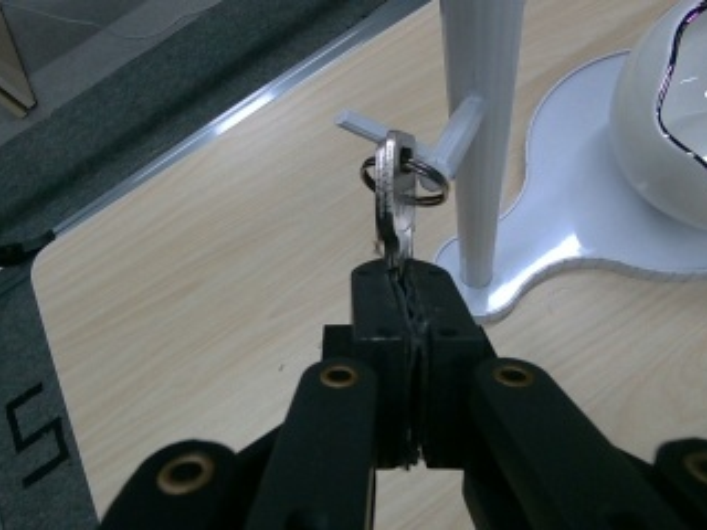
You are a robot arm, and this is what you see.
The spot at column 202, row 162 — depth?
16.2 in
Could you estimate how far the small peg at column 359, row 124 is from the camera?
7.3 in
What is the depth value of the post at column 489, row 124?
5.9 in
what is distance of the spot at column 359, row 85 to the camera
15.9 in
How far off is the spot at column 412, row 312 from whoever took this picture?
3.6 in
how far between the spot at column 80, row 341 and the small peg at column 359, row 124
12.0 in
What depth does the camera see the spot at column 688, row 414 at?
10.6 in
